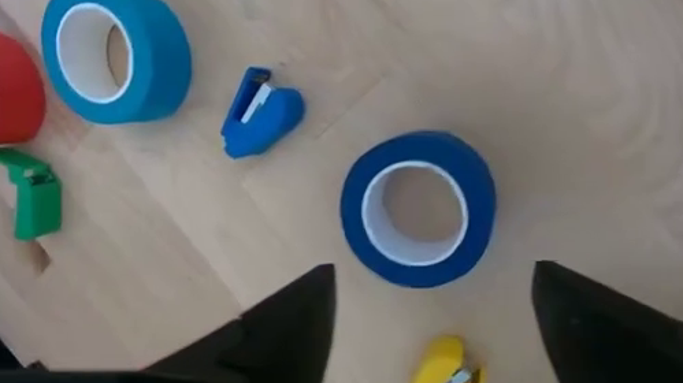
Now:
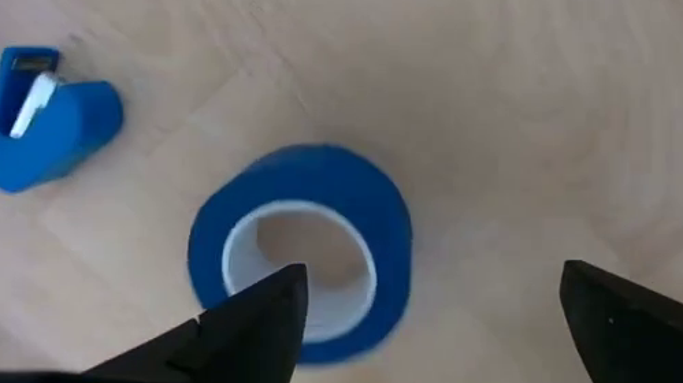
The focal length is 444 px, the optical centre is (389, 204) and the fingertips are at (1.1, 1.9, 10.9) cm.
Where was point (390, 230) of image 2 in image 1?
[481, 191]
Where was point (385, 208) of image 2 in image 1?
[478, 176]
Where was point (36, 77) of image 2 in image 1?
[261, 85]
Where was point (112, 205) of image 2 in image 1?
[288, 174]
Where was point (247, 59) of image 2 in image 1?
[387, 74]
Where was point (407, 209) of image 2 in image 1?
[493, 181]
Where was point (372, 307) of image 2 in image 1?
[464, 243]
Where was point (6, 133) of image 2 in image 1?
[239, 119]
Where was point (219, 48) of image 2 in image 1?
[369, 67]
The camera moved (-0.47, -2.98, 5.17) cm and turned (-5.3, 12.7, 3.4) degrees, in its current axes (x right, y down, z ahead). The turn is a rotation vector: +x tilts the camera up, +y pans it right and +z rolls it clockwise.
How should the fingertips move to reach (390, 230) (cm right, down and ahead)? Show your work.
Match in image 1: (481, 191)
Lens distortion: small
Without the rotation = (481, 191) rotated by (5.3, -12.7, -3.4) degrees = (379, 148)
Parallax in y = 148 − 230 = -82 px
Pixels from centre = 148 − 204 = -56 px
Depth = (focal length × move down − pixels from centre × move ahead) ÷ parallax = (444 × (-2.98) − (-56) × 5.17) ÷ (-82) = (-1323.12 − (-289.52)) ÷ (-82) = -1033.6 ÷ (-82) = 12.6 cm
Right of the camera = (x − centre x) × depth ÷ focal length = (390 − 389) × 12.6 ÷ 444 = 0.0 cm
Down from the camera = (y − centre y) × depth ÷ focal length = (230 − 204) × 12.6 ÷ 444 = 0.7 cm
Offset = (right, down, depth) − fingertips = (0.0, 0.7, 12.6) − (1.1, 1.9, 10.9) = (-1.1, -1.2, 1.7) cm
Between the fingers? no
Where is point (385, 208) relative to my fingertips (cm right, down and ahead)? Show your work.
Match in image 1: (478, 176)
Lens distortion: small
Without the rotation = (478, 176) rotated by (5.3, -12.7, -3.4) degrees = (376, 133)
Parallax in y = 133 − 208 = -75 px
Pixels from centre = 133 − 204 = -71 px
Depth = (focal length × move down − pixels from centre × move ahead) ÷ parallax = (444 × (-2.98) − (-71) × 5.17) ÷ (-75) = (-1323.12 − (-367.07)) ÷ (-75) = -956.05 ÷ (-75) = 12.7 cm
Right of the camera = (x − centre x) × depth ÷ focal length = (385 − 389) × 12.7 ÷ 444 = -0.1 cm
Down from the camera = (y − centre y) × depth ÷ focal length = (208 − 204) × 12.7 ÷ 444 = 0.1 cm
Offset = (right, down, depth) − fingertips = (-0.1, 0.1, 12.7) − (1.1, 1.9, 10.9) = (-1.2, -1.8, 1.8) cm
Between the fingers? no
